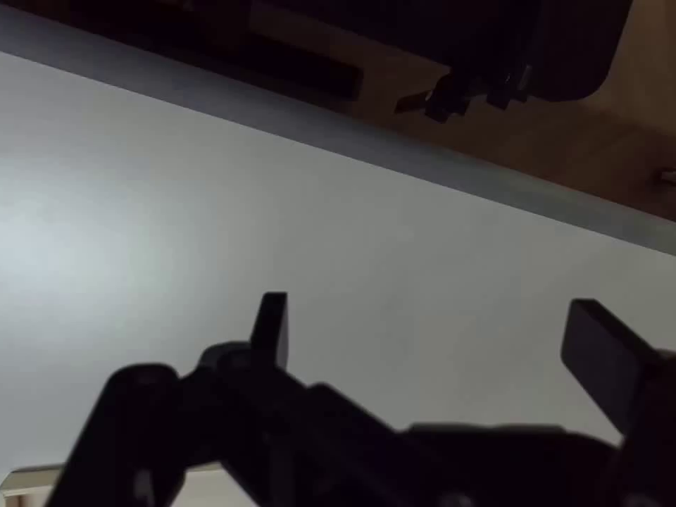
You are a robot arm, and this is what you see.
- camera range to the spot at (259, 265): 46cm
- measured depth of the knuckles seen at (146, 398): 10cm
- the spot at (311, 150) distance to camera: 45cm
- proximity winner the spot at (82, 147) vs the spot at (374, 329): the spot at (82, 147)
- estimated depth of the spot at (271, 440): 10cm
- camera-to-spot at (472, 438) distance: 9cm
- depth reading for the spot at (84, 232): 43cm
